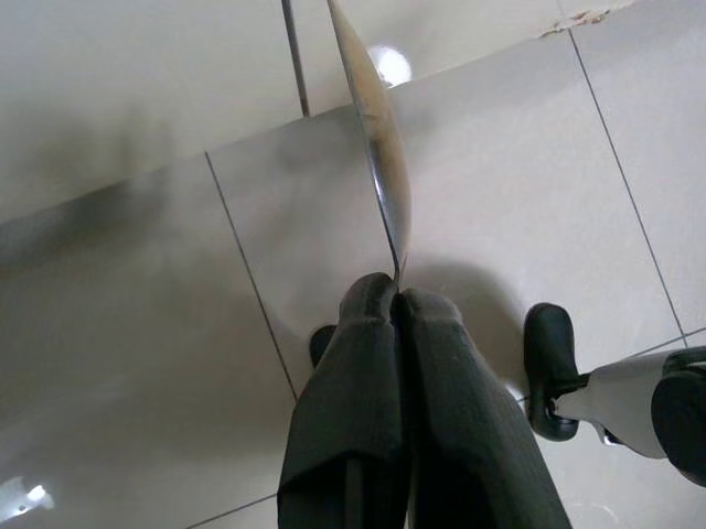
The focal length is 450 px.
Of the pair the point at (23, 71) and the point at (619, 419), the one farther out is the point at (619, 419).
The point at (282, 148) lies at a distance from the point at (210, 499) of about 53.3 cm.
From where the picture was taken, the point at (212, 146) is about 56.6 cm away.
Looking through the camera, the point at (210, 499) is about 66.0 cm away.
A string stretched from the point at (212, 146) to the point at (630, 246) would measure 63.2 cm.
